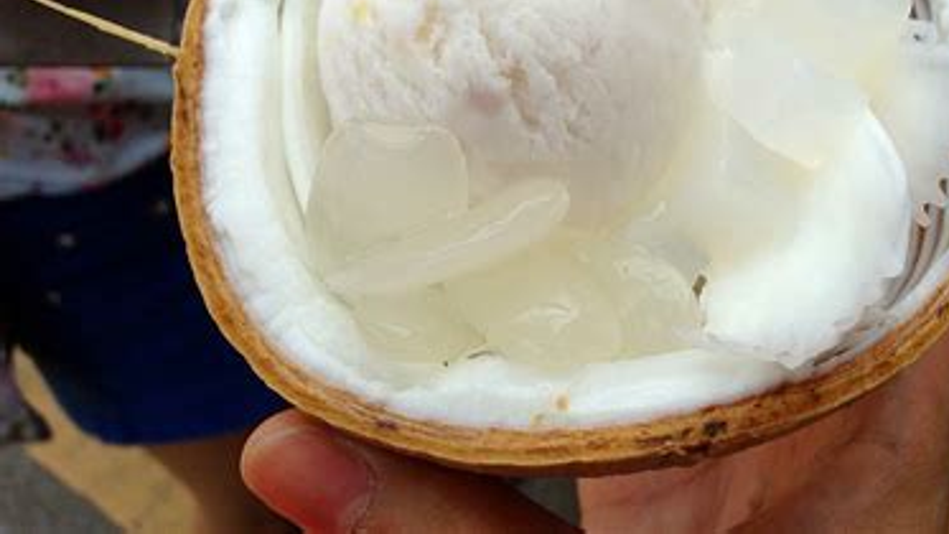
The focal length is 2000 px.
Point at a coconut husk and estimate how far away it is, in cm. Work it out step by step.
Pixel: (563, 441)
Edge pixels: (181, 204), (929, 342)
Size in the image = √((929 − 181)² + (342 − 204)²) = 761 px
True size ≈ 10.7 cm
Depth = focal length × true size / size in the image = 2000 × 10.7 / 761 = 28.1 cm
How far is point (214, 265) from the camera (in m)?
0.295
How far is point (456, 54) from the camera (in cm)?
30.0
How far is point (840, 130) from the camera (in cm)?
29.4
